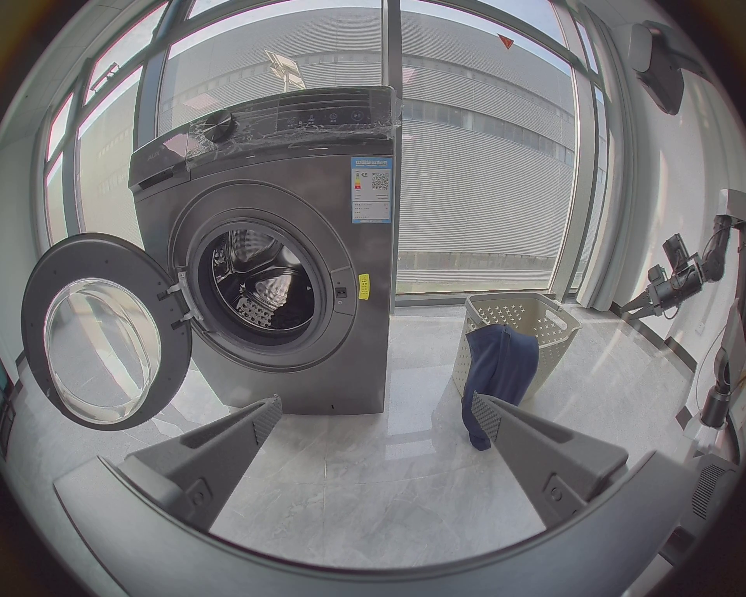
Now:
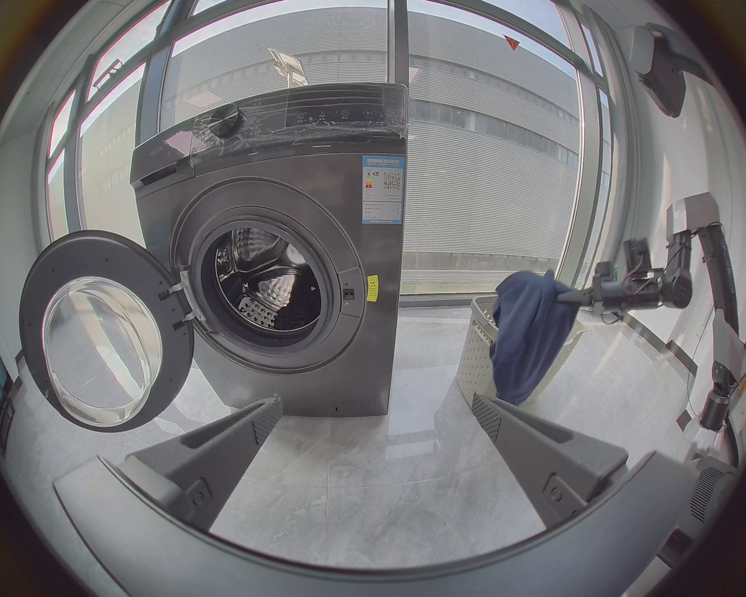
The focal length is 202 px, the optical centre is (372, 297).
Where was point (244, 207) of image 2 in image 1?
[239, 209]
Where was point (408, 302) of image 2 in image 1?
[405, 301]
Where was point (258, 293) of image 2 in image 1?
[255, 293]
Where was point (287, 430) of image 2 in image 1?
[284, 428]
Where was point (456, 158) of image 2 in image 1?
[451, 157]
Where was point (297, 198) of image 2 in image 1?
[289, 200]
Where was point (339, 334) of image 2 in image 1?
[333, 332]
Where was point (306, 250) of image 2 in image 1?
[299, 250]
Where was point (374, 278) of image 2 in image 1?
[365, 276]
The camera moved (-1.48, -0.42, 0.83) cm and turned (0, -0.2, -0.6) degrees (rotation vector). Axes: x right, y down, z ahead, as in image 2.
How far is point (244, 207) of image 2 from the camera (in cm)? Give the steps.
Match in image 1: (239, 209)
Lens distortion: too large to triangulate
Estimated depth: about 30.3 cm
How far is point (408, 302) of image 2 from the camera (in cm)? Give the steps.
Match in image 1: (405, 301)
Lens distortion: small
With the camera's turn undone = (405, 301) rotated by (0, 0.2, 0.6) degrees = (406, 301)
Parallax in x = 406 - 408 = -2 px, too small to triangulate
Estimated depth: about 125.0 cm
